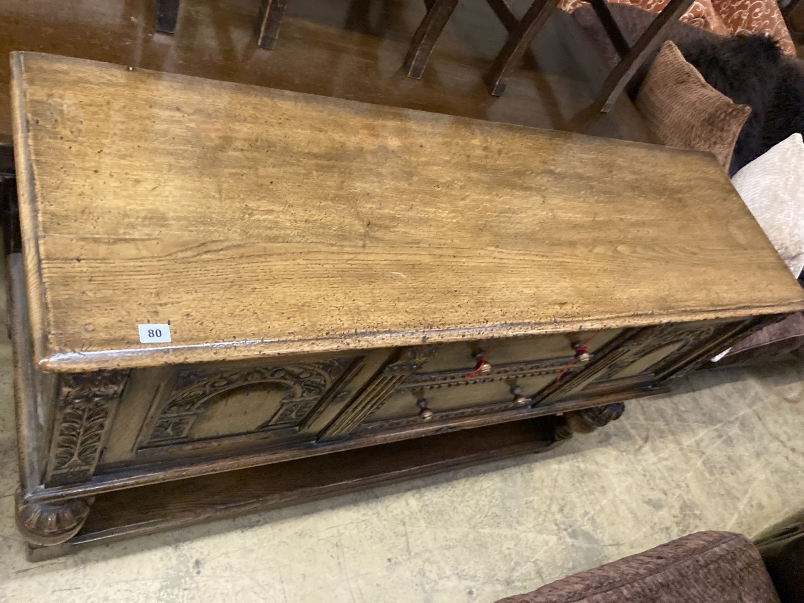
larger camera distance the sideboard drawer at x=513, y=349 or the brown textured cushion at x=688, y=107:
brown textured cushion
the carved bun foot at x=50, y=519 depth (from camera) (m):
1.50
depth order the point at x=328, y=333 vs the point at x=369, y=515 - farther:
point at x=369, y=515
camera range to the carved front panel at x=246, y=401 (m):
1.46
the point at x=421, y=149 depth (m):
1.60
3D dist the brown textured cushion at x=688, y=107 to the carved bun foot at x=50, y=519 (m):
1.97
